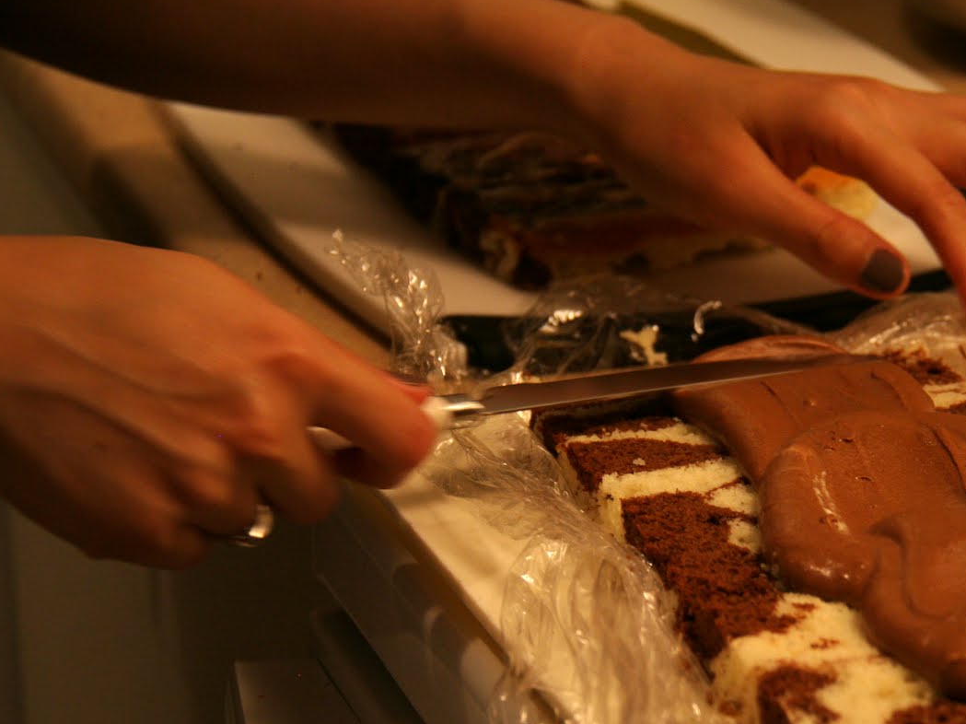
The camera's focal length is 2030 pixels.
1. When you look at this photo, can you tell me which of the two, the metal knife seen at column 622, row 383 or the vanilla cake layer seen at column 886, row 707, is positioned farther away from the camera that took it?
a) the vanilla cake layer
b) the metal knife
b
